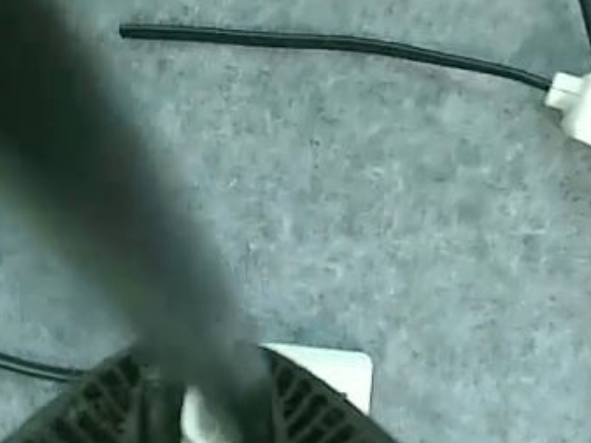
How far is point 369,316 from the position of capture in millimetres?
250

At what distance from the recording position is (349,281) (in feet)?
0.818

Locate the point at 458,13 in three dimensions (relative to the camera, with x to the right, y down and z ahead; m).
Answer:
(0.048, -0.062, 0.236)

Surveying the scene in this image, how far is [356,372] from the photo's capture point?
24.8 cm

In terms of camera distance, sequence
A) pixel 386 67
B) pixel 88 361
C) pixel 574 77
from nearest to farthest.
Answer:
pixel 574 77 < pixel 386 67 < pixel 88 361

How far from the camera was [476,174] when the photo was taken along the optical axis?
241 mm

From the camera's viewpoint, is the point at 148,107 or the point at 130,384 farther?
the point at 148,107

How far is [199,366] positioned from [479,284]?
0.465 feet

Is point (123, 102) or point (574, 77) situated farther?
point (123, 102)

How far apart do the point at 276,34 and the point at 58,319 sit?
0.118 meters

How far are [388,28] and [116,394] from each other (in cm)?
16.1

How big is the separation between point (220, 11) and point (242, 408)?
0.158 meters

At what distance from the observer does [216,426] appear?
0.119 meters

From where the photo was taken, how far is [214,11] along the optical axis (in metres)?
0.244

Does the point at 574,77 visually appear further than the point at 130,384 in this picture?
Yes

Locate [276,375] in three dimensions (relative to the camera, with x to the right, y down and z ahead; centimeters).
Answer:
(-0.3, 2.4, 12.1)

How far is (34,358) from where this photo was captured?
26.5 centimetres

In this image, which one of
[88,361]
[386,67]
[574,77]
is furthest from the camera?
[88,361]

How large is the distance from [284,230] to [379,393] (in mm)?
60

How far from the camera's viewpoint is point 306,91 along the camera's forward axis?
0.244 m

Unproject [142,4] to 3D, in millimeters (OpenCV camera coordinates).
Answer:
(-48, -68, 247)

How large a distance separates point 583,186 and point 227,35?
0.116 meters

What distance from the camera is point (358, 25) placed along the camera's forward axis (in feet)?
0.787
